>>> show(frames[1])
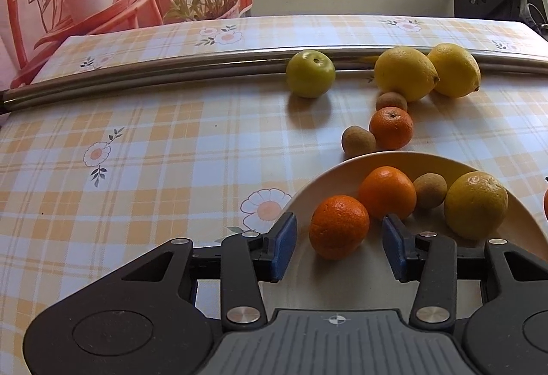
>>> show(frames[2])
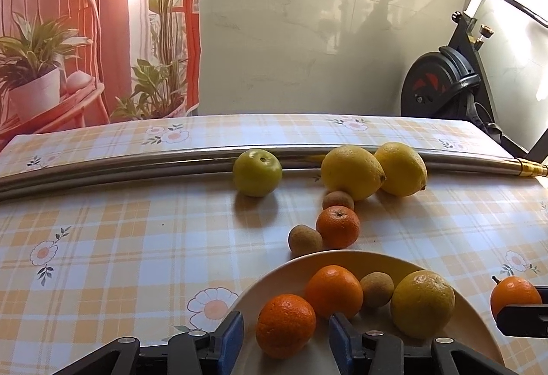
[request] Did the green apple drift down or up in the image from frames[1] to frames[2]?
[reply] down
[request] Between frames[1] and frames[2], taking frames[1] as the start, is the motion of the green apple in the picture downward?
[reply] yes
